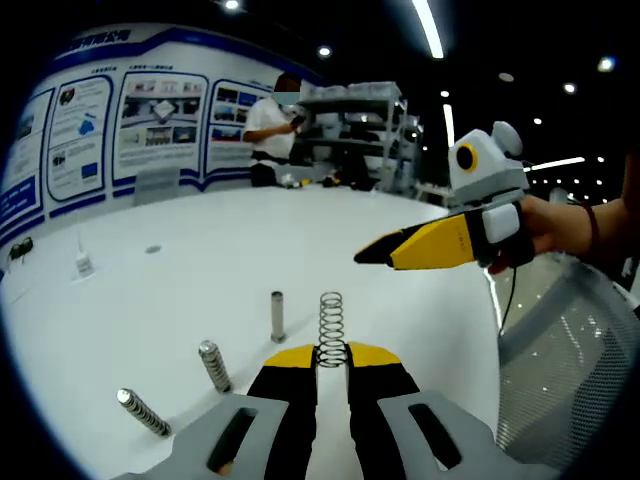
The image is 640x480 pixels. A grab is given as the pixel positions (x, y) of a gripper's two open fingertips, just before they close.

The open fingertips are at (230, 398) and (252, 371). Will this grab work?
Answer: No

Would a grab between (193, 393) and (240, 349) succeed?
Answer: Yes

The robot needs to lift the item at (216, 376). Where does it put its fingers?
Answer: [[198, 355], [237, 387]]

